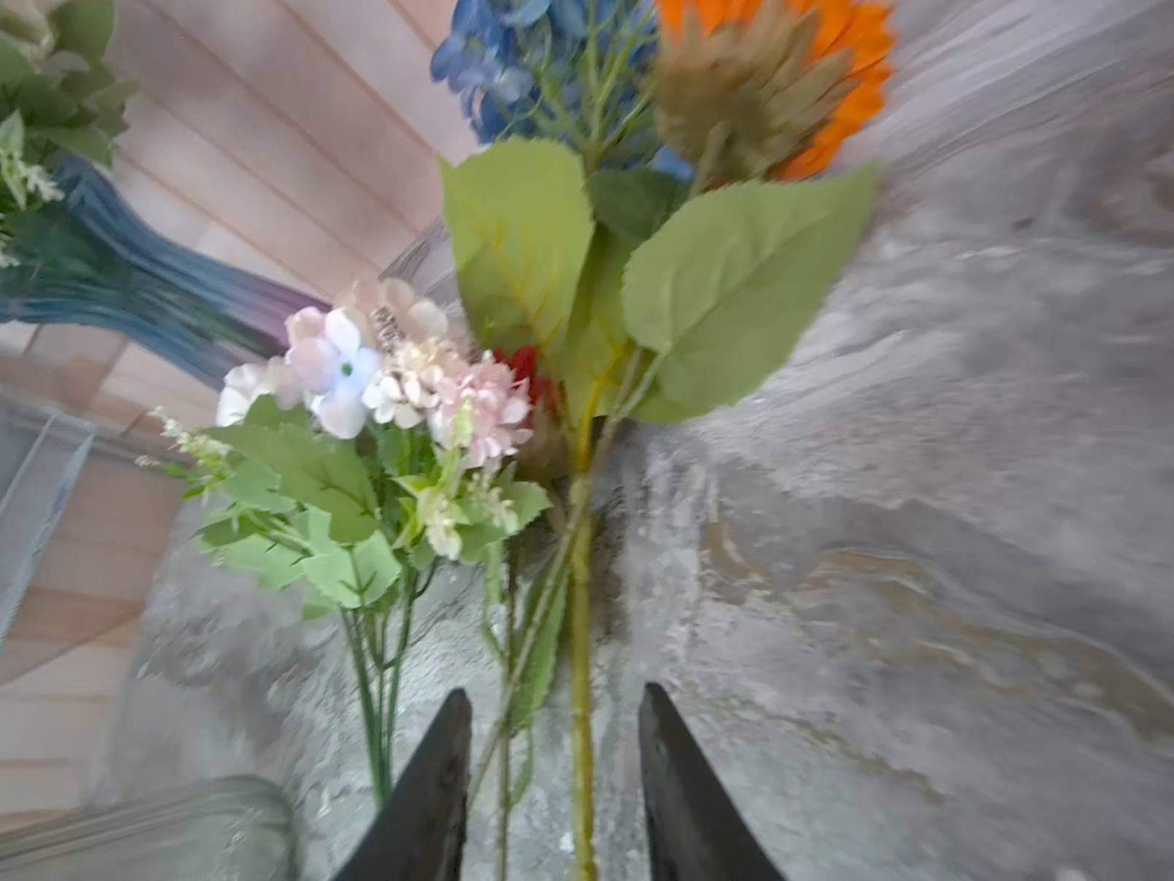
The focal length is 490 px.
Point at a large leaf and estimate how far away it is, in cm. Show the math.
Position in the image: (734, 273)
Edge pixels: (692, 200), (806, 326)
Span in the image = √((806 − 692)² + (326 − 200)²) = 170 px
Physical span ≈ 6.2 cm
Distance from the camera = focal length × physical span ÷ span in the image = 490 × 6.2 ÷ 170 = 17.9 cm
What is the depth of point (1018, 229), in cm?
15.9
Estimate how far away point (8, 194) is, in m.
0.216
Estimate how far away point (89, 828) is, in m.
0.265
